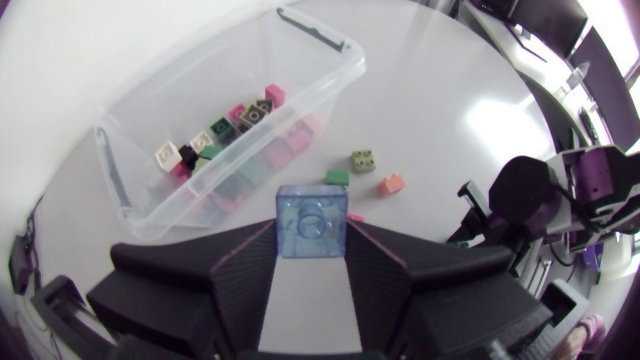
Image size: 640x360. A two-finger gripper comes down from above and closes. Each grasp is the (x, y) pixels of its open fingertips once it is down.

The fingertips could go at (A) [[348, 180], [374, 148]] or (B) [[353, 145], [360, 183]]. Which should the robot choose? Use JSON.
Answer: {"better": "A", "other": "blocked"}

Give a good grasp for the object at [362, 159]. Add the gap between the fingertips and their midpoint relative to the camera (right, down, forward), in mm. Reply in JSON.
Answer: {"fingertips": [[354, 181], [367, 147]], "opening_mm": 63, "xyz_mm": [79, 1, 348]}

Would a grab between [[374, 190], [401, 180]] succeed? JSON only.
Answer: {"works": true}

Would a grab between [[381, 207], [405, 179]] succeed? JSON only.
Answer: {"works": true}

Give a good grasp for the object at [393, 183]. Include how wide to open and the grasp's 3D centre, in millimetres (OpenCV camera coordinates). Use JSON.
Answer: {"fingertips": [[383, 175], [395, 200]], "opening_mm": 44, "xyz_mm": [120, 38, 331]}

